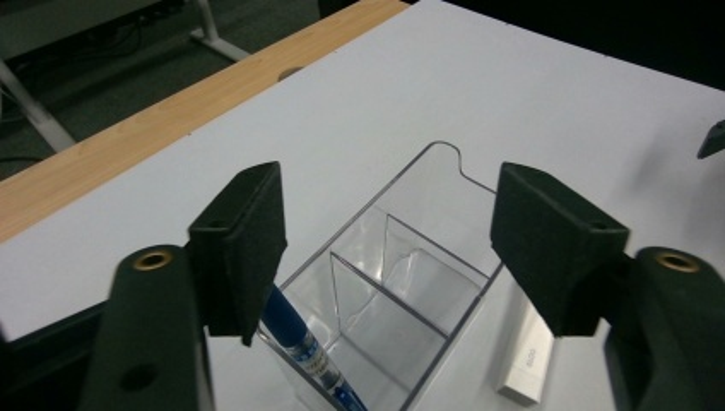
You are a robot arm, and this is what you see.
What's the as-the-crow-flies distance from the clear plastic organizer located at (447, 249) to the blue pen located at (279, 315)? 173 mm.
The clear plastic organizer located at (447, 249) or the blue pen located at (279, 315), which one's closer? The blue pen.
